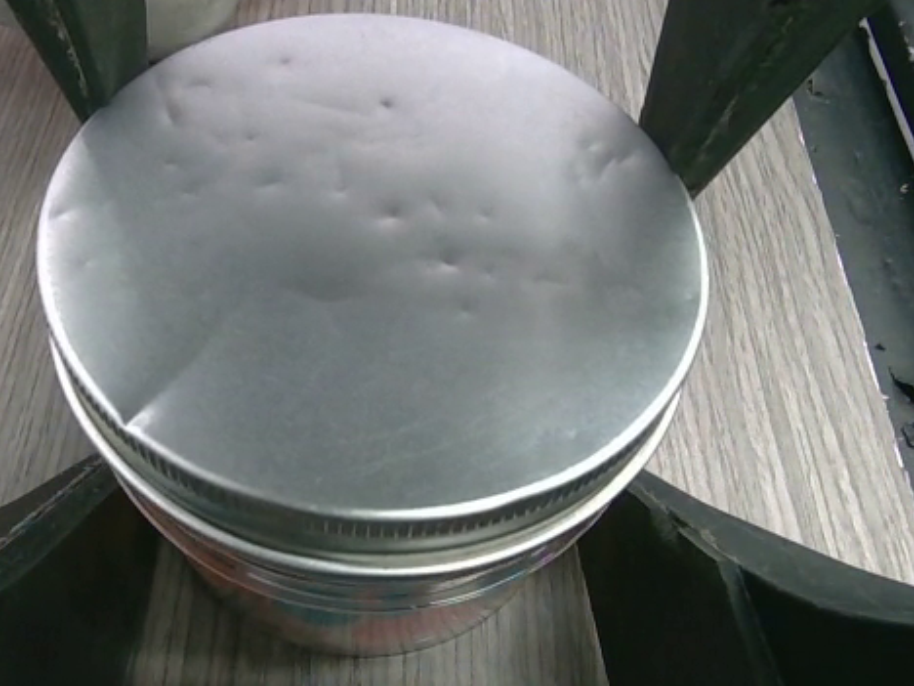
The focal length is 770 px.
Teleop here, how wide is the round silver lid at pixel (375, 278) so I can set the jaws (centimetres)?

~7.7 cm

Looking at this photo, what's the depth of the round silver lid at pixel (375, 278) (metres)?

~0.088 m

